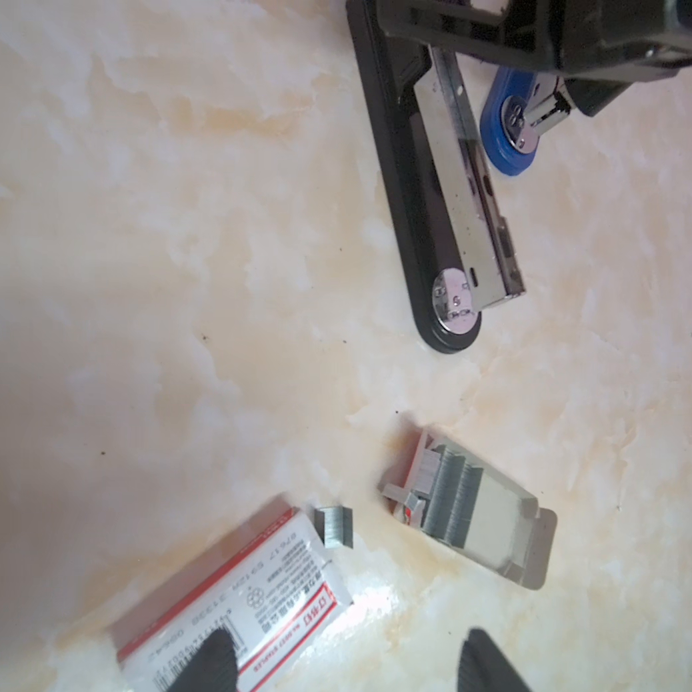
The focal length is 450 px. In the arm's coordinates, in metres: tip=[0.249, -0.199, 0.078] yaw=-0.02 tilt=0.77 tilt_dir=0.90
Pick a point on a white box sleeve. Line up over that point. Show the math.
White box sleeve: pixel (269, 602)
Spot straight below the gripper: (247, 586)
Gap right in the picture ≈ 0.008 m
Gap up in the picture ≈ -0.006 m
Picture right, in the arm's axes = (cos(yaw), sin(yaw)) = (cos(-0.02), sin(-0.02)) = (1.000, -0.020)
Picture up, in the arm's axes = (-sin(yaw), cos(yaw)) = (0.020, 1.000)
Move = gap right × picture right + gap up × picture up = 0.008 × (1.000, -0.020) + (-0.006) × (0.020, 1.000) = (0.008, -0.006) m
New position = tip + move = (0.249, -0.199) + (0.008, -0.006) = (0.257, -0.205) m
Length of the move = √(0.008² + (-0.006)²) = 0.010 m
Lined up before the move (within 0.02 m)? 0.010 < 0.02, so yes
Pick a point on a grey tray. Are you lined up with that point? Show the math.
Grey tray: pixel (519, 547)
Spot straight below the gripper: (247, 586)
Gap right in the picture ≈ 0.146 m
Gap up in the picture ≈ -0.004 m
Picture right, in the arm's axes = (cos(yaw), sin(yaw)) = (cos(-0.02), sin(-0.02)) = (1.000, -0.020)
Picture up, in the arm's axes = (-sin(yaw), cos(yaw)) = (0.020, 1.000)
Move = gap right × picture right + gap up × picture up = 0.146 × (1.000, -0.020) + (-0.004) × (0.020, 1.000) = (0.146, -0.007) m
New position = tip + move = (0.249, -0.199) + (0.146, -0.007) = (0.395, -0.206) m
Length of the move = √(0.146² + (-0.007)²) = 0.146 m
Lined up (within 0.02 m)? 0.146 ≥ 0.02, so no
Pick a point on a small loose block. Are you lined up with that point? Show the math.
Small loose block: pixel (336, 527)
Spot straight below the gripper: (247, 586)
Gap right in the picture ≈ 0.039 m
Gap up in the picture ≈ 0.014 m
Picture right, in the arm's axes = (cos(yaw), sin(yaw)) = (cos(-0.02), sin(-0.02)) = (1.000, -0.020)
Picture up, in the arm's axes = (-sin(yaw), cos(yaw)) = (0.020, 1.000)
Move = gap right × picture right + gap up × picture up = 0.039 × (1.000, -0.020) + 0.014 × (0.020, 1.000) = (0.039, 0.013) m
New position = tip + move = (0.249, -0.199) + (0.039, 0.013) = (0.288, -0.186) m
Length of the move = √(0.039² + 0.013²) = 0.041 m
Lined up (within 0.02 m)? 0.041 ≥ 0.02, so no
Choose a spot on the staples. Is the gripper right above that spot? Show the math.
Staples: pixel (449, 495)
Spot straight below the gripper: (247, 586)
Gap right in the picture ≈ 0.094 m
Gap up in the picture ≈ 0.023 m
Picture right, in the arm's axes = (cos(yaw), sin(yaw)) = (cos(-0.02), sin(-0.02)) = (1.000, -0.020)
Picture up, in the arm's axes = (-sin(yaw), cos(yaw)) = (0.020, 1.000)
Move = gap right × picture right + gap up × picture up = 0.094 × (1.000, -0.020) + 0.023 × (0.020, 1.000) = (0.094, 0.021) m
New position = tip + move = (0.249, -0.199) + (0.094, 0.021) = (0.343, -0.178) m
Length of the move = √(0.094² + 0.021²) = 0.096 m
Lined up (within 0.02 m)? 0.096 ≥ 0.02, so no
